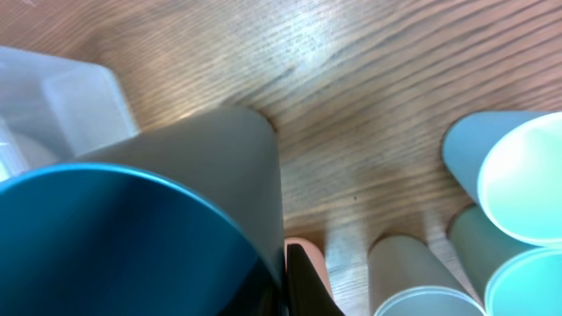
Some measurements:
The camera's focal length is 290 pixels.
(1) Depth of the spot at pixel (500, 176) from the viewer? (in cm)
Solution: 22.3 cm from the camera.
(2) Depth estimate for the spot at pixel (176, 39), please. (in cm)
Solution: Close to 24.4 cm.
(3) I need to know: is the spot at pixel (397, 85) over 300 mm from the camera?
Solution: No.
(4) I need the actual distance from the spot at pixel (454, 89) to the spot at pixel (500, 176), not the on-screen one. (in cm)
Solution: I get 7.8 cm.
